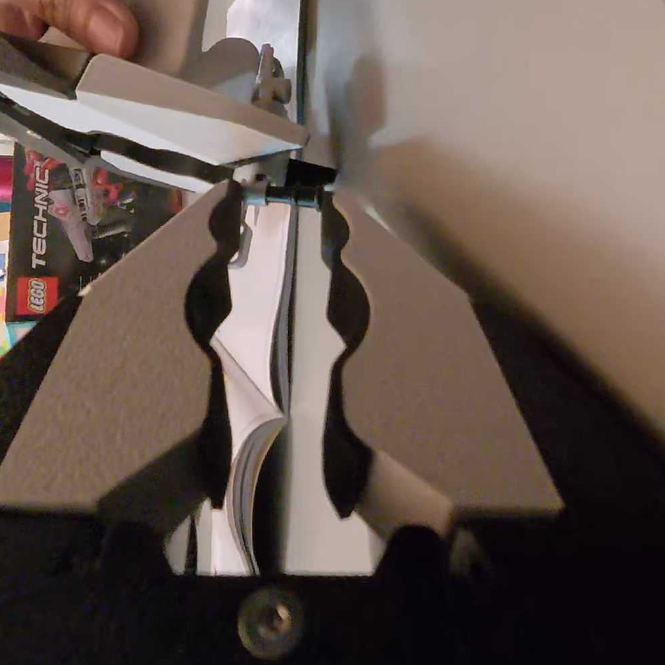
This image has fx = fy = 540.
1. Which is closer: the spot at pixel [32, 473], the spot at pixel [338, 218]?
the spot at pixel [32, 473]
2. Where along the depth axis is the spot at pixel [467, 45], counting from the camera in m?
0.110 metres
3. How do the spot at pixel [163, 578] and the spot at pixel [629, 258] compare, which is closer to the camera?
the spot at pixel [163, 578]
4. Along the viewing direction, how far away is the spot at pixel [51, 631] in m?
0.052 metres
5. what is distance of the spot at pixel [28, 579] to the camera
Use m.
0.058 metres
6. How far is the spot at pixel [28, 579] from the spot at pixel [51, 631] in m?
0.009 metres
